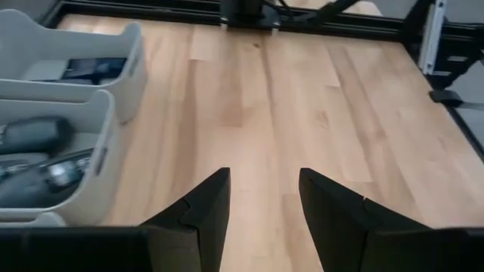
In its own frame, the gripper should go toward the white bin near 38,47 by 12.9 inches left and 2.4 inches up.
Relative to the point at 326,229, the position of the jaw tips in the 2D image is higher.
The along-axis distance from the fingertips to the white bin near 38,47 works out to 11.8 inches.
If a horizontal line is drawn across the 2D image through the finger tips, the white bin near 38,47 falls above it.
